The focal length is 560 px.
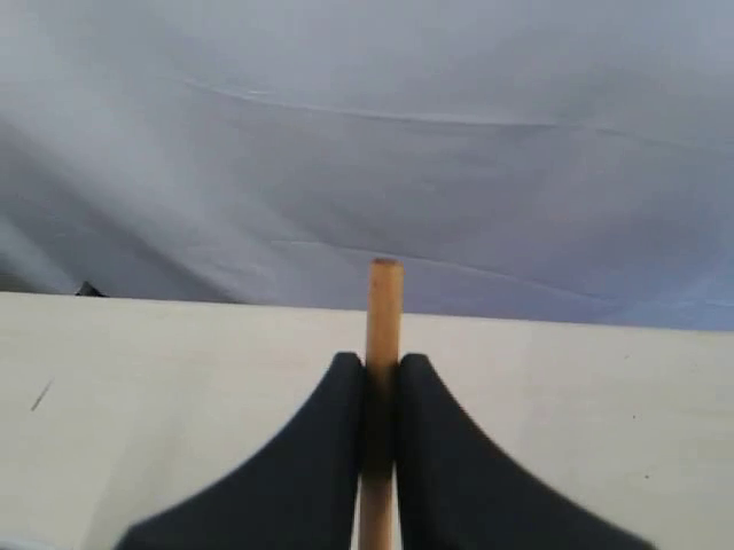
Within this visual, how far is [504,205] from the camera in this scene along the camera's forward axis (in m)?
0.643

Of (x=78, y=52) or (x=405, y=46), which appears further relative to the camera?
(x=78, y=52)

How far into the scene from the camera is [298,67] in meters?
0.540

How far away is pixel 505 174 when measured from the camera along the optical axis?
607 mm

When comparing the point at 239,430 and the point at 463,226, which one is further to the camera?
the point at 463,226

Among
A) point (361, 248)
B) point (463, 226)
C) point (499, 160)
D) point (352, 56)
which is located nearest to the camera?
point (352, 56)

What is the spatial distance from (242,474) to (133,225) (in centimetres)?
79.9

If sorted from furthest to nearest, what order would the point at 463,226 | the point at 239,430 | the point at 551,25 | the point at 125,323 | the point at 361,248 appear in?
the point at 361,248, the point at 463,226, the point at 551,25, the point at 125,323, the point at 239,430

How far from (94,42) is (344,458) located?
59.1cm

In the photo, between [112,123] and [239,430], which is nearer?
[239,430]

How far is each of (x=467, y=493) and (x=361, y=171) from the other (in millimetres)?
583

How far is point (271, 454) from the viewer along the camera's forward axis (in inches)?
3.02

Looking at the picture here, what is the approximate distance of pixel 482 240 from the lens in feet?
2.275

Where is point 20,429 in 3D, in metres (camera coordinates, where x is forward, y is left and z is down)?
(0.344, 0.208, 0.107)

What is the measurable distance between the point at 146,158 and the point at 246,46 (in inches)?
8.94

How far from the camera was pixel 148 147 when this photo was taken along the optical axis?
0.663m

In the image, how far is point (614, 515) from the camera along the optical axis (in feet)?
0.852

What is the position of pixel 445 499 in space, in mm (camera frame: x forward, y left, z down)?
(65, -9, 28)

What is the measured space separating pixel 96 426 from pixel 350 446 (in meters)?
0.309

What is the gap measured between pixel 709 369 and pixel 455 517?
28.2 cm

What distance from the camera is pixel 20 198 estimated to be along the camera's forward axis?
795 millimetres

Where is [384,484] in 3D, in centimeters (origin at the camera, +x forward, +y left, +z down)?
(10.3, -0.3, 4.2)

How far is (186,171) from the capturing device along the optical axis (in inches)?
27.13
